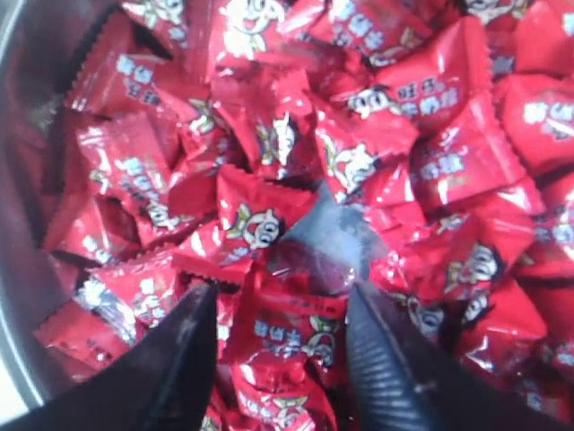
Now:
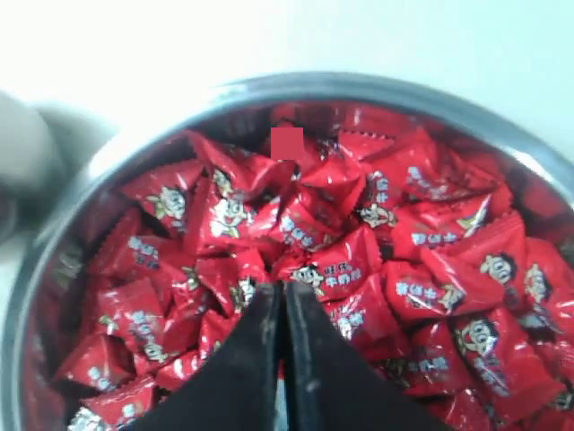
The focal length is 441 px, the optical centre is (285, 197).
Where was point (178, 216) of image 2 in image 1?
[176, 19]
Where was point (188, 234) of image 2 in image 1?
[193, 49]
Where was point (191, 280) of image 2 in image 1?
[203, 118]
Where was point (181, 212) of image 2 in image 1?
[179, 10]
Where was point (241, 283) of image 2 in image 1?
[276, 123]
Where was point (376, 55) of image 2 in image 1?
out of view
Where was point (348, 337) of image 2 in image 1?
[437, 190]
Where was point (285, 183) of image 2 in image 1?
out of view
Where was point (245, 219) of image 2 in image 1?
[274, 20]
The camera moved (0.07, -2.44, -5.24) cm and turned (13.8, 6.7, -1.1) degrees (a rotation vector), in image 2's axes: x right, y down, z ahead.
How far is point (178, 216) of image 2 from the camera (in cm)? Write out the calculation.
Same point in image 1: (176, 19)
Lens distortion: small
Corrected for the turn = (176, 19) rotated by (-13.8, -6.7, 1.1) degrees = (131, 127)
Parallax in y = 127 - 216 = -89 px
Pixels from centre = 127 - 197 = -70 px
Depth = (focal length × move down - pixels from centre × move ahead) / parallax = (441 × (-2.44) - (-70) × (-5.24)) / (-89) = (-1076.04 - 366.8) / (-89) = -1442.84 / (-89) = 16.2 cm
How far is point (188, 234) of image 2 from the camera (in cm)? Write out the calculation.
Same point in image 1: (193, 49)
Lens distortion: small
Corrected for the turn = (193, 49) rotated by (-13.8, -6.7, 1.1) degrees = (145, 156)
Parallax in y = 156 - 234 = -78 px
Pixels from centre = 156 - 197 = -41 px
Depth = (focal length × move down - pixels from centre × move ahead) / parallax = (441 × (-2.44) - (-41) × (-5.24)) / (-78) = (-1076.04 - 214.84) / (-78) = -1290.88 / (-78) = 16.5 cm
